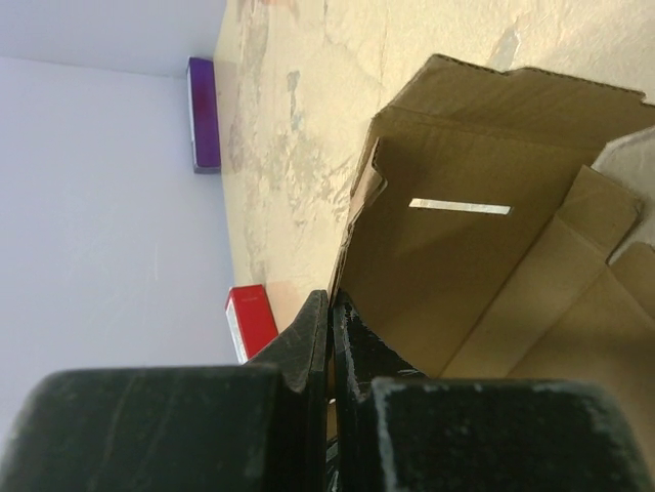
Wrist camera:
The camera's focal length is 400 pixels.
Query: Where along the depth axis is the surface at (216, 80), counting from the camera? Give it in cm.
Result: That's 67.1 cm.
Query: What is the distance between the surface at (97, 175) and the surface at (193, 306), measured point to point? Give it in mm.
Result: My estimate is 263 mm.
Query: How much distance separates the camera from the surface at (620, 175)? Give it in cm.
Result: That's 13.1 cm.
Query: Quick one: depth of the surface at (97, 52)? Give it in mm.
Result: I'd estimate 647 mm.
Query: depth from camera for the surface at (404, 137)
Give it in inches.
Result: The depth is 4.4 in.
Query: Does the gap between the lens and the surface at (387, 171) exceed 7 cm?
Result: Yes.
